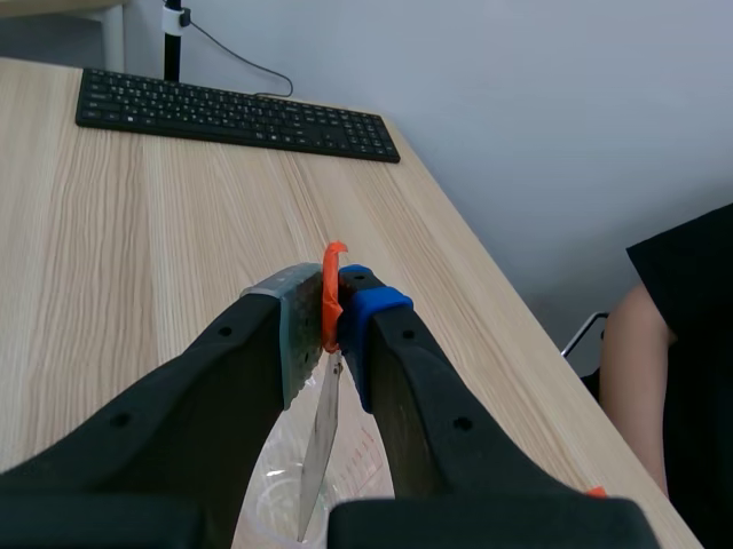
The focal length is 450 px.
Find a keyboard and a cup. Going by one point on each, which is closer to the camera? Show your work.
Keyboard: at (230, 114), depth ~ 59.2 cm
Cup: at (276, 503), depth ~ 29.1 cm
Compare the depths: 29.1 < 59.2
Closer: cup
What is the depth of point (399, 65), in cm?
73.0
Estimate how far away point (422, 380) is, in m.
0.076
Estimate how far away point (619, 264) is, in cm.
77.9
